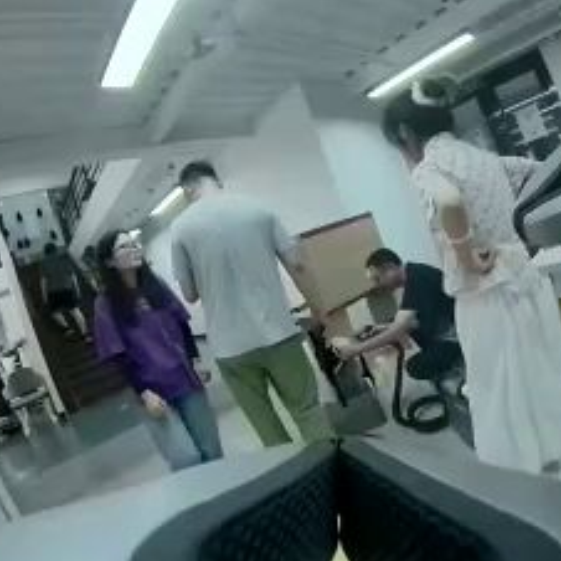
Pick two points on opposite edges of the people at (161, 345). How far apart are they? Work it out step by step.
Physical size: about 37.5 cm
Edges: (125, 369), (190, 328)
Size in pixels = sqrt((190 - 125)^2 + (369 - 328)^2) = 77 px
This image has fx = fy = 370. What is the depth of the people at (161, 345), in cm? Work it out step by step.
Distance from the camera = focal length * physical size / size in pixels = 370 * 37.5 / 77 = 180.2 cm
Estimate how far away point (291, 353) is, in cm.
159.1
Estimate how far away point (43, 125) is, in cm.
246.0
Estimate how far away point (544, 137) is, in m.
4.463
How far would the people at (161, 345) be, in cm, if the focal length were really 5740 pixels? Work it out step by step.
Distance from the camera = focal length * physical size / size in pixels = 5740 * 37.5 / 77 = 2795.5 cm
